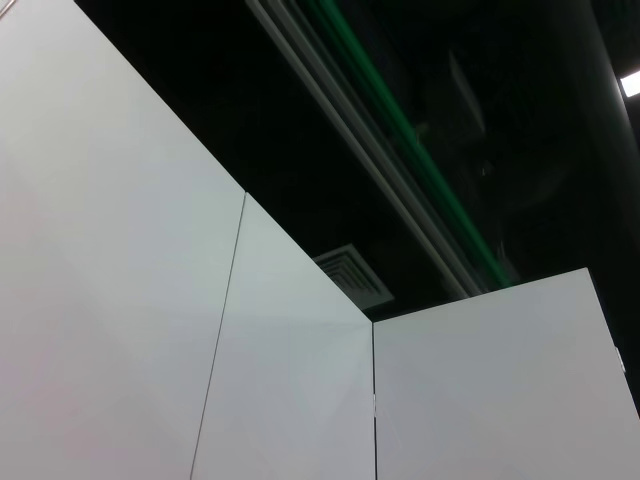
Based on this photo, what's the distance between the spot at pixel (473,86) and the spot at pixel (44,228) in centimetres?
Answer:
approximately 246 cm
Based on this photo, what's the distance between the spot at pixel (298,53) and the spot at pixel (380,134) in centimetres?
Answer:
approximately 51 cm
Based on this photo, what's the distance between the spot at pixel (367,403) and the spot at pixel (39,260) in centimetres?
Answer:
approximately 63 cm
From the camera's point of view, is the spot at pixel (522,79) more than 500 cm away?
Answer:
no
